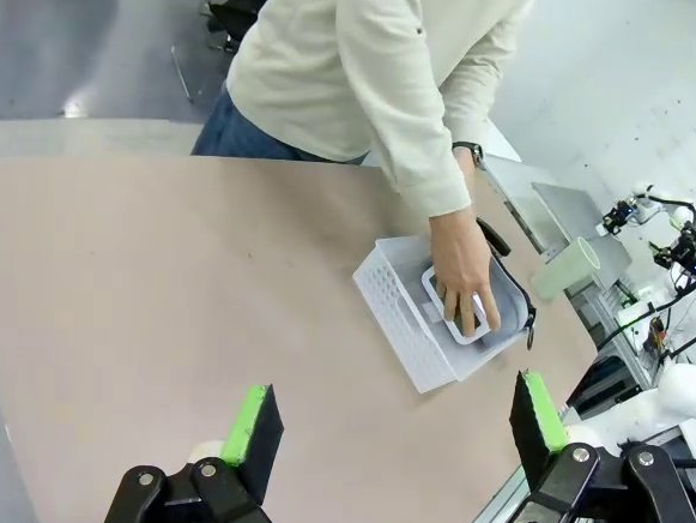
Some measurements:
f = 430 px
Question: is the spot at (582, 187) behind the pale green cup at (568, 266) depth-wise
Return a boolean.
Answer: True

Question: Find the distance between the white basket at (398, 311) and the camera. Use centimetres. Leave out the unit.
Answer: 56.6

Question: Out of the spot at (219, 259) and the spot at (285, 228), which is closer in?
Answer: spot at (219, 259)

